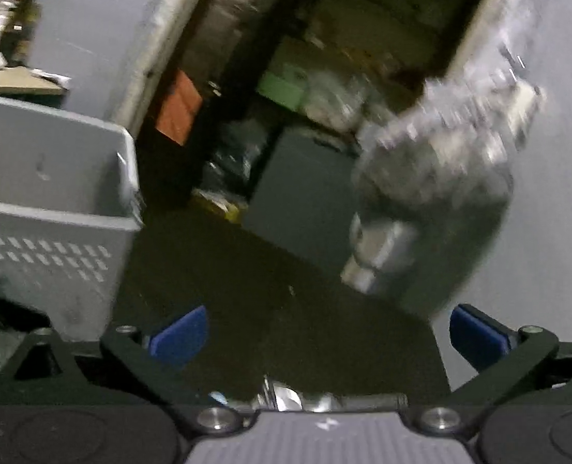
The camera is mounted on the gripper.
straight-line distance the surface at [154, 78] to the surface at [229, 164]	88 cm
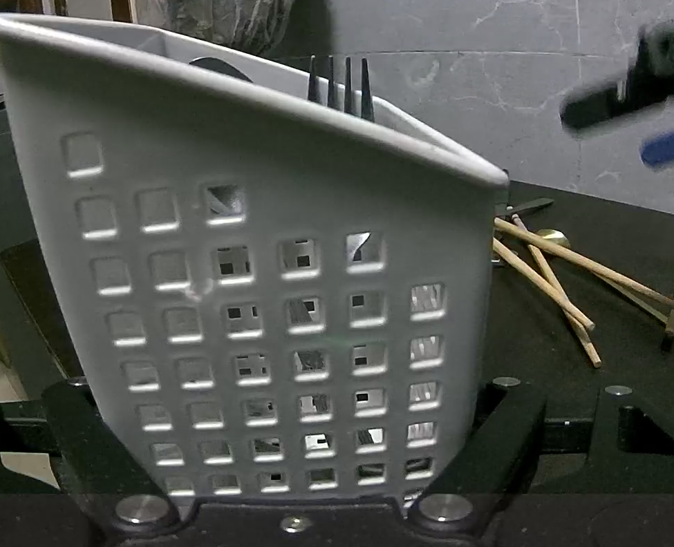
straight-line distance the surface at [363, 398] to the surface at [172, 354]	3 cm
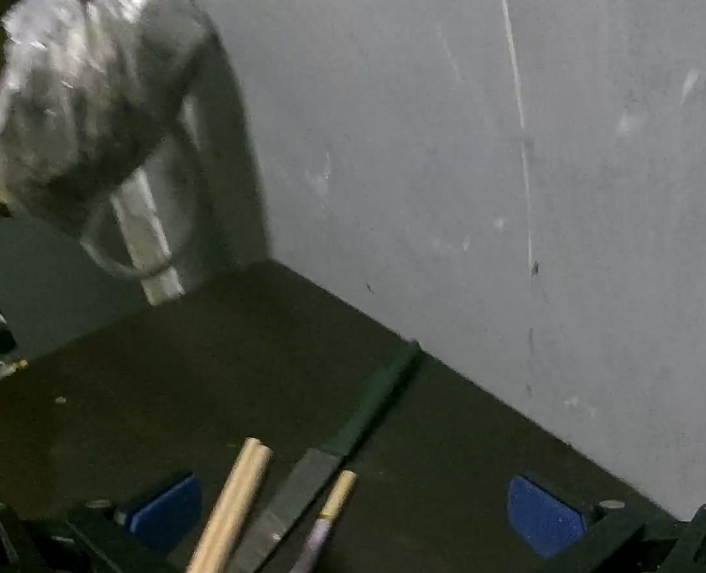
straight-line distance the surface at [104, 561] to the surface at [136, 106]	41 cm
